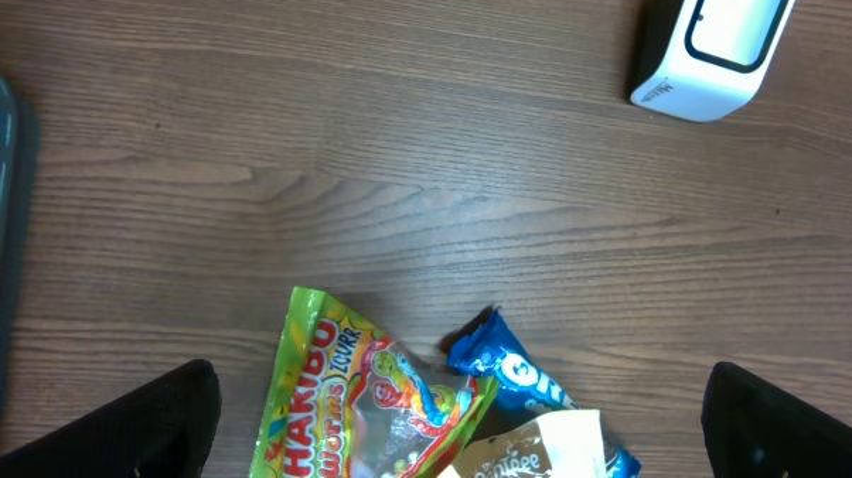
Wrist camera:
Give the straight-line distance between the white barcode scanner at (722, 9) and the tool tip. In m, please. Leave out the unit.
0.383
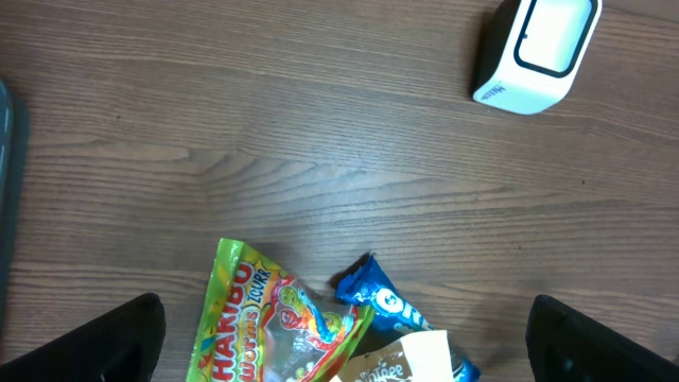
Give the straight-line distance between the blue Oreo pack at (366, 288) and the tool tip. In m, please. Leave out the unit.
0.263
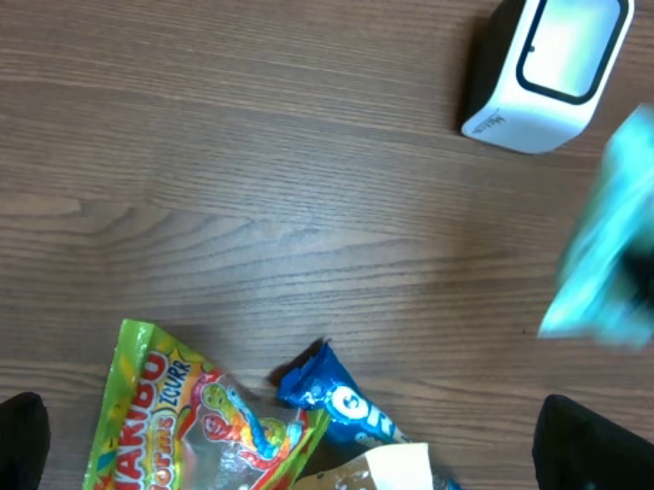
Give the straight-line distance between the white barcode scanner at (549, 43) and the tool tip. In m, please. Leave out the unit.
0.380
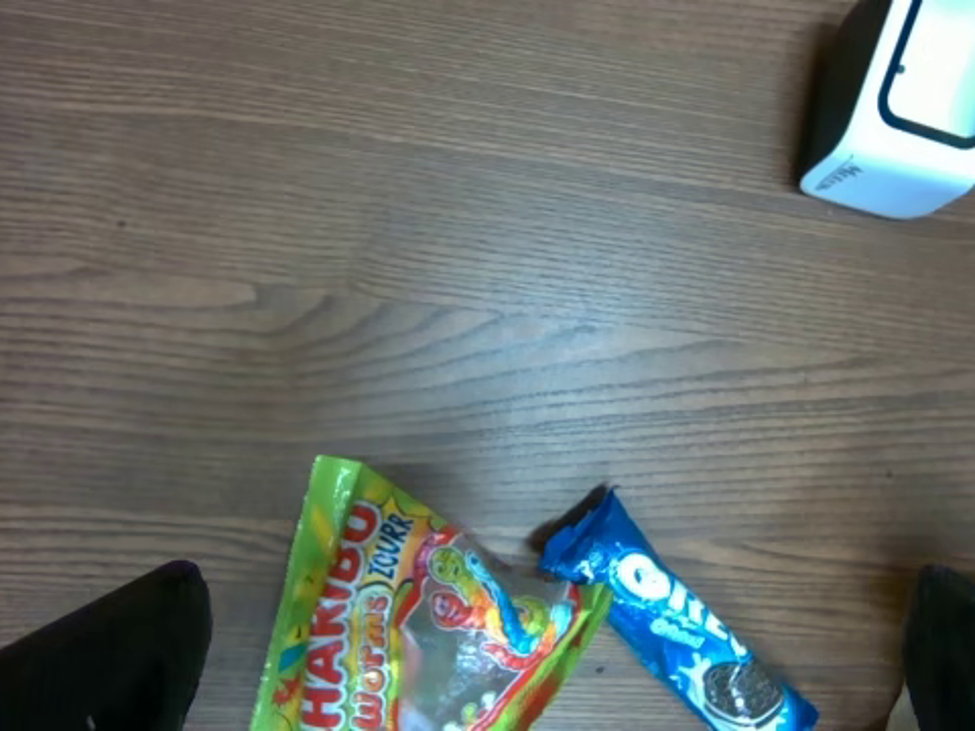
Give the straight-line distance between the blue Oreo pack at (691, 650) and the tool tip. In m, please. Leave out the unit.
0.291
